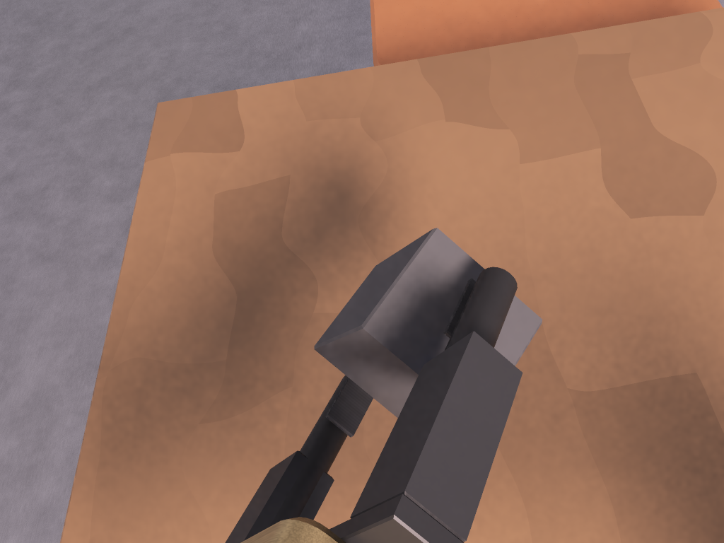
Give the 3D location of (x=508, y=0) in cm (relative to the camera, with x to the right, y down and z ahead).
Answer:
(19.8, -36.6, 96.0)

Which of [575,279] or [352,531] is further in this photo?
[575,279]

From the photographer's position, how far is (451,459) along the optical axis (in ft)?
0.515

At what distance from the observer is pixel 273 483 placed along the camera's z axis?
24.6cm

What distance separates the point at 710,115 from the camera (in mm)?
513

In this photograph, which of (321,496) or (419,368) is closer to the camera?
(419,368)

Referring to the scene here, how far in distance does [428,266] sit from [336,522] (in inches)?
7.76

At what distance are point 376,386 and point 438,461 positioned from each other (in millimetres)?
107

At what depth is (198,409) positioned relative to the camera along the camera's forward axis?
430 mm

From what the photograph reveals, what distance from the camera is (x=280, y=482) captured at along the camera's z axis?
241 millimetres

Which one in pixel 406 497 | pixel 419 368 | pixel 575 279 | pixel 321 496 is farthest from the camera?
pixel 575 279

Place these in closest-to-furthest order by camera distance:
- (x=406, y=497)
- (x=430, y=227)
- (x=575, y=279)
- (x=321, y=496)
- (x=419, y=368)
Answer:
(x=406, y=497) < (x=419, y=368) < (x=321, y=496) < (x=575, y=279) < (x=430, y=227)

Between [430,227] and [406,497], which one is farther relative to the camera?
[430,227]

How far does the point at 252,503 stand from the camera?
0.824 ft

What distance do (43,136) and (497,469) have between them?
166.4 centimetres

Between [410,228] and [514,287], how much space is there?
27.5cm

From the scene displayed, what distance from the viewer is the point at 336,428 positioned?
0.263 m

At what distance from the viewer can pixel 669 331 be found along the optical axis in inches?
16.15

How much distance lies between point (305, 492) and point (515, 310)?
95mm

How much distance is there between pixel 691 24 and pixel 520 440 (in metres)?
0.399

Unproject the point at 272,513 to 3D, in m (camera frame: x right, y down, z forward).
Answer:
(-0.030, 0.080, 0.234)

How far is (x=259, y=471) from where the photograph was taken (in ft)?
1.305

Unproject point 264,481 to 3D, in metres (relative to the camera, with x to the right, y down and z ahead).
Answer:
(-0.035, 0.077, 0.259)
